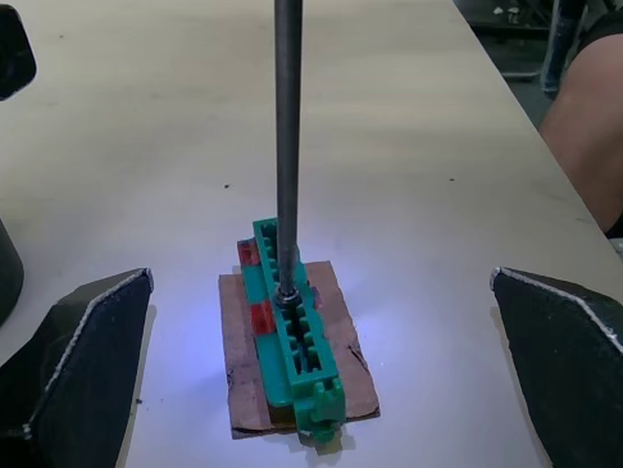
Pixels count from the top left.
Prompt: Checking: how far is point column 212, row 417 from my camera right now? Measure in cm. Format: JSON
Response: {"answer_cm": 9.2}

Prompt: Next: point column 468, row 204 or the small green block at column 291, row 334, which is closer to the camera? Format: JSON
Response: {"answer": "small green block at column 291, row 334"}

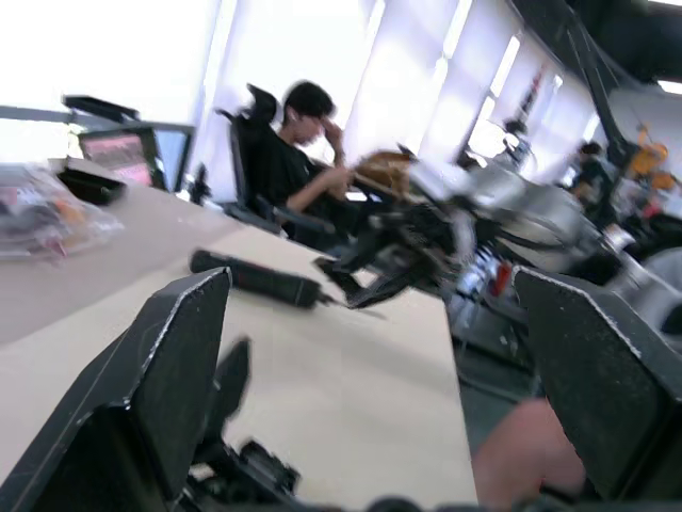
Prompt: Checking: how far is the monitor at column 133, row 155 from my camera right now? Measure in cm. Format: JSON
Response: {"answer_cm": 98.2}

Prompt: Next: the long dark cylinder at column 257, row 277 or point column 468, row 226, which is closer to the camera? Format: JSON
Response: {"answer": "point column 468, row 226"}

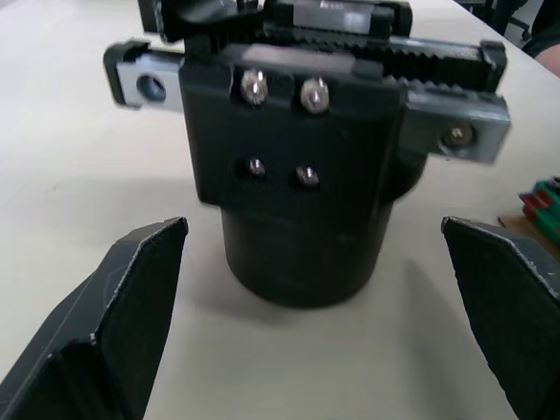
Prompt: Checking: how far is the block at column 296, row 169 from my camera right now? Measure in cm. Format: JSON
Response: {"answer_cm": 6.8}

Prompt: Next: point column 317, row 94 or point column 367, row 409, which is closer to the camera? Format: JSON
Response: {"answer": "point column 317, row 94"}

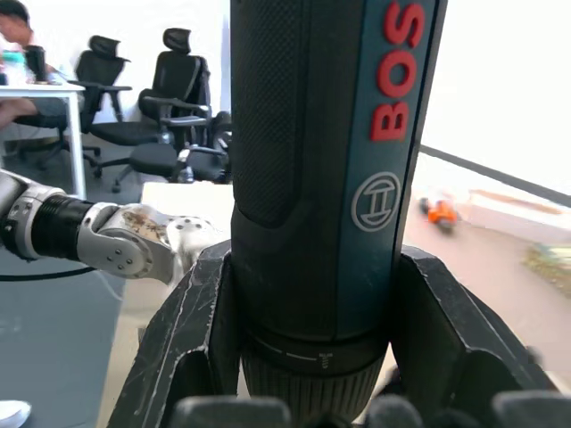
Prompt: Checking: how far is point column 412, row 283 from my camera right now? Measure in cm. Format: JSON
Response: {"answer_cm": 7.3}

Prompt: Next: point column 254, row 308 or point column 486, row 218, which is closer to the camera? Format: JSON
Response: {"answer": "point column 254, row 308"}

